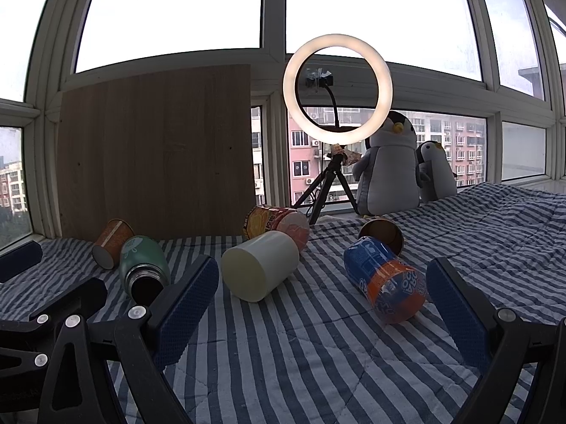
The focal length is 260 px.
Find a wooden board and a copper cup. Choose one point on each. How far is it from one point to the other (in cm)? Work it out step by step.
Wooden board: pixel (154, 152), depth ≈ 51.6 cm
Copper cup: pixel (380, 229), depth ≈ 40.9 cm
Offset in the image plane ≈ 49.5 cm
Depth offset = 51.6 - 40.9 = 10.7 cm
Total distance = √(offset in the image plane² + depth offset²) = √(49.5² + 10.7²) = 50.6 cm
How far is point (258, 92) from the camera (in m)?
0.62
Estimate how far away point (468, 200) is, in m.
0.67
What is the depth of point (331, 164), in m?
0.64
